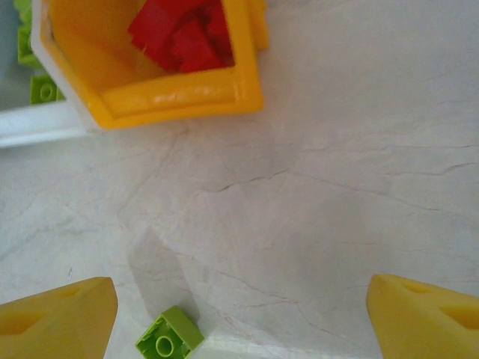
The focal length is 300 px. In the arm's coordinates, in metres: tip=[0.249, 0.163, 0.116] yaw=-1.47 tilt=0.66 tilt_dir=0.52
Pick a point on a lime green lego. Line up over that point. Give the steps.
Lime green lego: at (172, 338)
Going straight down, the gripper lands at: (289, 254)
Error right in the picture ~ -0.076 m
Error up in the picture ~ -0.054 m
Picture right, in the arm's axes = (cos(yaw), sin(yaw)) = (cos(-1.47), sin(-1.47)) = (0.101, -0.995)
Picture up, in the arm's axes = (-sin(yaw), cos(yaw)) = (0.995, 0.101)
Move = error right * picture right + error up * picture up = -0.076 * (0.101, -0.995) + (-0.054) * (0.995, 0.101) = (-0.061, 0.070) m
Goal = tip + move = (0.249, 0.163) + (-0.061, 0.070) = (0.188, 0.233) m
Distance to move = sqrt((-0.061)**2 + 0.070**2) = 0.093 m
Lined up before moving (within 0.02 m)? 0.093 >= 0.02, so no
